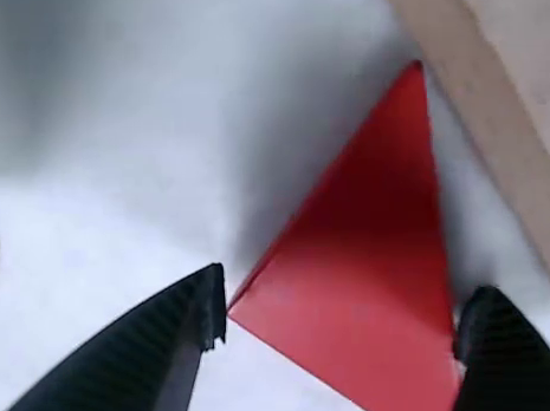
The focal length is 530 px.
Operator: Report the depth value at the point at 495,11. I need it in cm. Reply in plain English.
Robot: Roughly 9.3 centimetres from the viewpoint.
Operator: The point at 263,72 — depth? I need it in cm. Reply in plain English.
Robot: 10.7 centimetres from the camera.
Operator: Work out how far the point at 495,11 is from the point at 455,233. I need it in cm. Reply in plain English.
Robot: My estimate is 4.5 centimetres.
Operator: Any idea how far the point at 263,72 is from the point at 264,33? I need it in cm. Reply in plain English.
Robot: They're about 0.8 centimetres apart.
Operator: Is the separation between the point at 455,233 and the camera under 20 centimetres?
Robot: yep
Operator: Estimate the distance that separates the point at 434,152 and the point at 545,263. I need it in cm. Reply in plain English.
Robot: I get 3.0 centimetres.
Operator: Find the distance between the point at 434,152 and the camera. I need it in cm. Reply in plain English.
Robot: It's about 10.7 centimetres away.
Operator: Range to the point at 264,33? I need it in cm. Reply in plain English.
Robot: The camera is 10.3 centimetres from the point at 264,33.
